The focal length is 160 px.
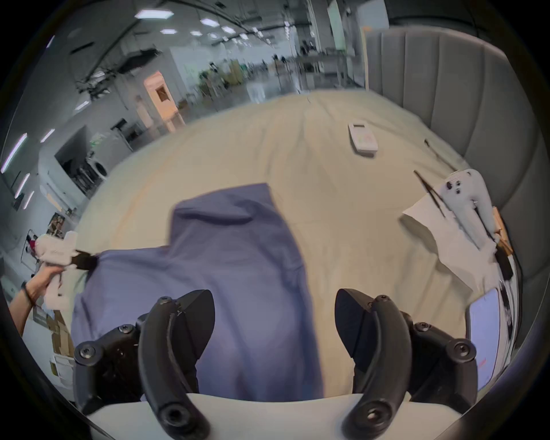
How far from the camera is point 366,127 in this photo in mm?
297

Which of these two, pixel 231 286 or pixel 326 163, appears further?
pixel 326 163

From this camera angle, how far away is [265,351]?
0.425ft

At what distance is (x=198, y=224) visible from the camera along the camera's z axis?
0.23 meters

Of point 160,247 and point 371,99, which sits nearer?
point 160,247

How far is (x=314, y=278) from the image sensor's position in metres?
0.17

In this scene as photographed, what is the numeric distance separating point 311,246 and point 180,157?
453 millimetres

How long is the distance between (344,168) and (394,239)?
141 millimetres

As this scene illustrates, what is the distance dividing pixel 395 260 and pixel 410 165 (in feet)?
0.64

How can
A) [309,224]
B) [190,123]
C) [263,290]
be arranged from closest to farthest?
[263,290]
[309,224]
[190,123]

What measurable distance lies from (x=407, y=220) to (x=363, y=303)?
169 millimetres

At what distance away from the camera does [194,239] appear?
0.722 ft

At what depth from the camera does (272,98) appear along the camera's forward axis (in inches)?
22.76

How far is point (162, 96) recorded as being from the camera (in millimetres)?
4327

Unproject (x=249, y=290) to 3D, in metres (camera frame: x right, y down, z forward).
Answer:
(-0.029, 0.080, 0.173)

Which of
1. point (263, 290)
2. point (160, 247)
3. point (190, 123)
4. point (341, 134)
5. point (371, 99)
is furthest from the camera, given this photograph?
point (190, 123)

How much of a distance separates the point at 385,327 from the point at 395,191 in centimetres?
22.0

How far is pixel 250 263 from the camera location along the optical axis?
189mm

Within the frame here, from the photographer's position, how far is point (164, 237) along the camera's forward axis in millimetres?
249

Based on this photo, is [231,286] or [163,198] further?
[163,198]

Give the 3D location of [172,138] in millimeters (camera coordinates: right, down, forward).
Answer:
(-467, -368, 581)

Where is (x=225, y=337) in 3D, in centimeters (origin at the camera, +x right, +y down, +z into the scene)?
(-5.5, 13.1, 14.6)

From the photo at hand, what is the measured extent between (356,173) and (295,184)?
0.10 m
